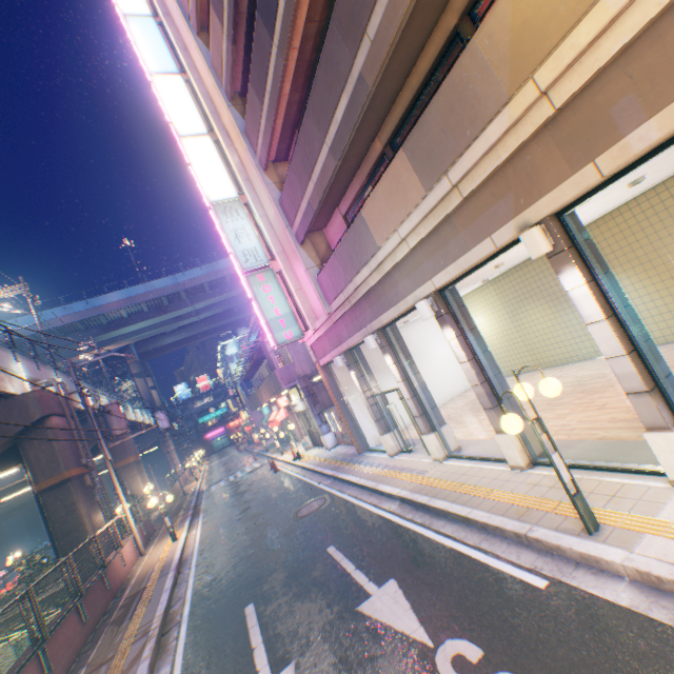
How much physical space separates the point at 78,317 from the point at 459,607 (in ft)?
173

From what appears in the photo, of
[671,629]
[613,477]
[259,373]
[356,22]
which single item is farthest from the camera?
[259,373]

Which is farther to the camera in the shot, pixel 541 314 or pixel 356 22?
pixel 541 314

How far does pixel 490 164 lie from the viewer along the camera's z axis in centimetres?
524

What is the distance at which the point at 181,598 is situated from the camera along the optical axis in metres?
9.48

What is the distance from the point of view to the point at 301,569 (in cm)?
794

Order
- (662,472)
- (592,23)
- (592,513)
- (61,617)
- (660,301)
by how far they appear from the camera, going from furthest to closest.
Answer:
(660,301) → (61,617) → (662,472) → (592,513) → (592,23)

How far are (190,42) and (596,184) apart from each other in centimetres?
1754

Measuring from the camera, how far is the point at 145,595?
10.4 metres

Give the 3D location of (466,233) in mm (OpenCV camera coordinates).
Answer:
(2378, -1912, 6211)

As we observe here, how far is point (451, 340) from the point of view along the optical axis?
760 centimetres

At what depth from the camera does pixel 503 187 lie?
5.32 metres

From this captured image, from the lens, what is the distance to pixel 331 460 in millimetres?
16219

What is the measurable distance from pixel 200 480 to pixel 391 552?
1357 inches

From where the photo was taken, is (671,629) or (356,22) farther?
(356,22)

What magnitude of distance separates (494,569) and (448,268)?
5.25 metres

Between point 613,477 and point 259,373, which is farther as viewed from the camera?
point 259,373

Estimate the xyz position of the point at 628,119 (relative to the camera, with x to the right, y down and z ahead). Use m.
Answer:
(3.31, -2.47, 3.83)

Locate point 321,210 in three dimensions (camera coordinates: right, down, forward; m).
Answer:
(-0.51, -4.21, 11.18)

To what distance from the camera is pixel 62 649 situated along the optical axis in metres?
7.98

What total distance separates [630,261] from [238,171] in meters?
14.6

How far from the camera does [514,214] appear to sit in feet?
17.5

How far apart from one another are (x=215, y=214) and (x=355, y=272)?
27.7 feet
